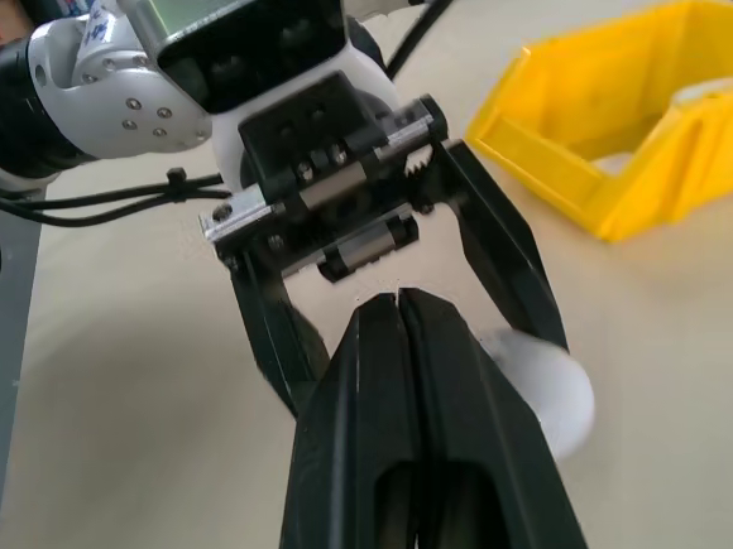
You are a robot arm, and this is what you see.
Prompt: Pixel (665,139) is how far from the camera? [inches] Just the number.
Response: 8.7

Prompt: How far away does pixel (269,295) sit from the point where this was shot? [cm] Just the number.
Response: 14.0

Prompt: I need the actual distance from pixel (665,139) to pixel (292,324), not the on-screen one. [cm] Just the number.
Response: 19.0

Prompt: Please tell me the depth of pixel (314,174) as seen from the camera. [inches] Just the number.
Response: 5.4

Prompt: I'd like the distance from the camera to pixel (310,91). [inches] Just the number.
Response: 5.7

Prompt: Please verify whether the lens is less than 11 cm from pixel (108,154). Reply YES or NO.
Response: NO

